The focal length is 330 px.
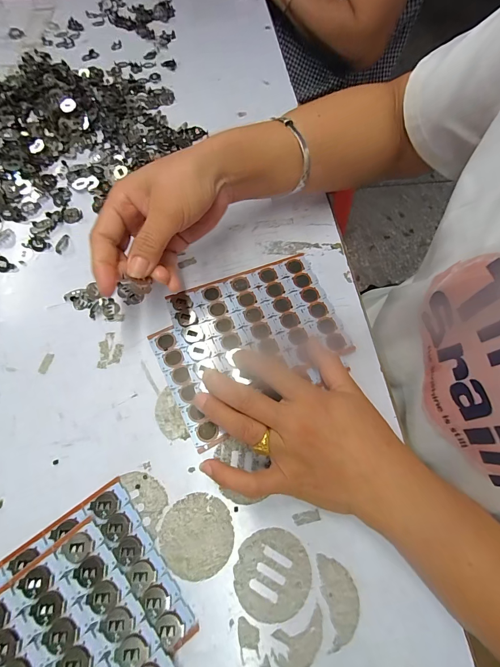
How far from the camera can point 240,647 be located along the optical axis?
220mm

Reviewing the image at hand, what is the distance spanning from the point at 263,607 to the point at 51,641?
13.6cm

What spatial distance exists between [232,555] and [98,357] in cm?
19.9

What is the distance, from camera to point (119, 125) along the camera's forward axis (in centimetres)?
42.7

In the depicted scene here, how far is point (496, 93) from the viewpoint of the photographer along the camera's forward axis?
23.7 cm

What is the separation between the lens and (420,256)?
138.1 cm

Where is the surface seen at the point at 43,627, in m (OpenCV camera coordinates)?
(-0.133, 0.189, 0.217)

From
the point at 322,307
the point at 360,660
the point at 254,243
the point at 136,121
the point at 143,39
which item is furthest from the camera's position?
the point at 143,39

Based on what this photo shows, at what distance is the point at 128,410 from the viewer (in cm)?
28.5

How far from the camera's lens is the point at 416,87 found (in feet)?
0.953

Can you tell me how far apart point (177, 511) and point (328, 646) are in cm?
13.5

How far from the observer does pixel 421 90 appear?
0.935ft

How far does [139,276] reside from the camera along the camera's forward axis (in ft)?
0.846

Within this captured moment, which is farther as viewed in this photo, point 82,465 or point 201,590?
point 82,465

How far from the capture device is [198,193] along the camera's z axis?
0.256 meters

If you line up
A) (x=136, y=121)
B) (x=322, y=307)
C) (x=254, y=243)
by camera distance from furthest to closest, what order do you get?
(x=136, y=121), (x=254, y=243), (x=322, y=307)

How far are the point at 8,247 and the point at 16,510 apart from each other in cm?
26.1

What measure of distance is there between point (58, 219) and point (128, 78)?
267 millimetres

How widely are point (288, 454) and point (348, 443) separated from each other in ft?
0.142

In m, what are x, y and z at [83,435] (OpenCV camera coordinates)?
(-0.138, 0.085, 0.276)

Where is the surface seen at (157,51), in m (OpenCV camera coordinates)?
(-0.146, -0.445, 0.517)

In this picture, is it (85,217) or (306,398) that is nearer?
(306,398)

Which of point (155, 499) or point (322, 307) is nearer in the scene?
point (155, 499)
